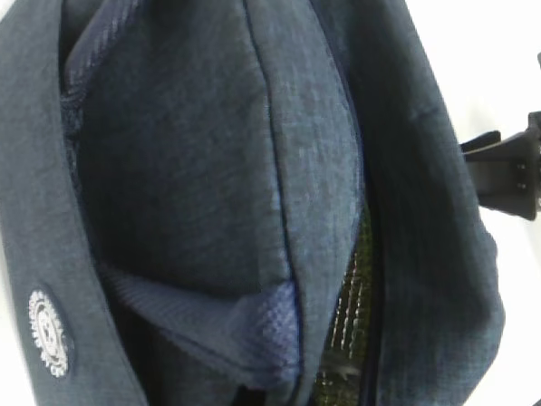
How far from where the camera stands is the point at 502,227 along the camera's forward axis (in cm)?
46.4

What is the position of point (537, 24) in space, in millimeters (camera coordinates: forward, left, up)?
(609, -364, 244)

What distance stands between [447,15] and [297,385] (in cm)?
53.3

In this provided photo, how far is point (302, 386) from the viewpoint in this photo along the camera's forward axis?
10.2 centimetres

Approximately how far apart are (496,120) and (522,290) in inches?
7.57

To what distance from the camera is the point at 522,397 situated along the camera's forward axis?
1.315ft

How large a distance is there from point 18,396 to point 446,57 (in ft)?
1.64

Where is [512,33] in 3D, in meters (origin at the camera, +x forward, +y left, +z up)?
(0.573, -0.310, 0.217)

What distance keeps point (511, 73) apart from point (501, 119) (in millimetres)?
73

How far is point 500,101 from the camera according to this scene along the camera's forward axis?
20.70 inches

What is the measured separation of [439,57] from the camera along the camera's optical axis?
0.50 m

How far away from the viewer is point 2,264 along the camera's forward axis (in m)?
0.26

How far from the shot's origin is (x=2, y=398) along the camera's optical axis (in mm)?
249

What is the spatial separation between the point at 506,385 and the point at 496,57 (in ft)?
1.22

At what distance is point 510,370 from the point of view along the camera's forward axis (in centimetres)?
40.7

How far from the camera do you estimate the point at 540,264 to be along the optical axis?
1.566ft

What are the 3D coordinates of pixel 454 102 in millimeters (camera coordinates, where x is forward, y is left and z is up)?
(492, -202, 110)
